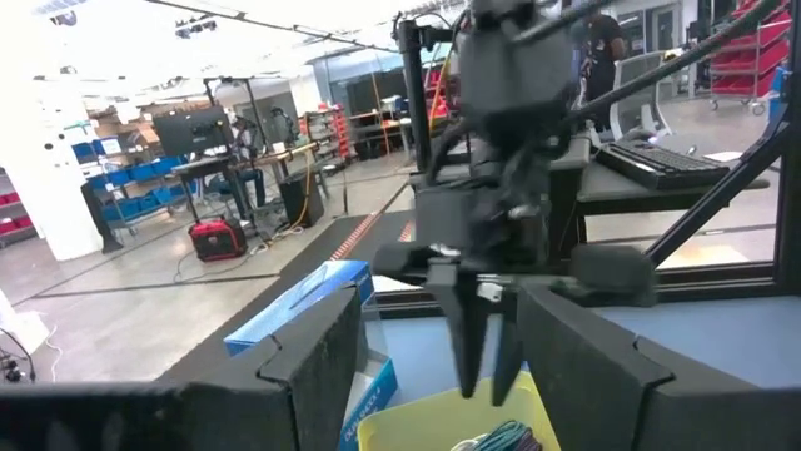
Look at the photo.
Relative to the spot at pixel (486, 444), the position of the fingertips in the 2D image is higher.
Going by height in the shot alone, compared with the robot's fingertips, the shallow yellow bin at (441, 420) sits lower.
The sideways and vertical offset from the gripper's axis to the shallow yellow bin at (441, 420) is 3.1 cm right and 31.1 cm down.
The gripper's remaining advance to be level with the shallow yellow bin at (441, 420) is 26.7 cm.
